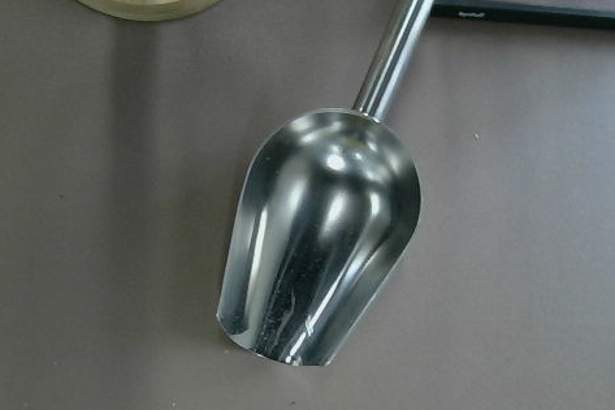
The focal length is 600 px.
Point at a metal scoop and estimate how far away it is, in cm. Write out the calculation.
Position in the image: (329, 206)
Endpoints: (273, 134), (417, 175)
Span in the image = √((417 − 273)² + (175 − 134)²) = 150 px
True span ≈ 8.1 cm
Distance = focal length × true span / span in the image = 600 × 8.1 / 150 = 32.4 cm
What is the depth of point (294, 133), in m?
0.321
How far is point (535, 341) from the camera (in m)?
0.374
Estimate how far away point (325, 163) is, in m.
0.329
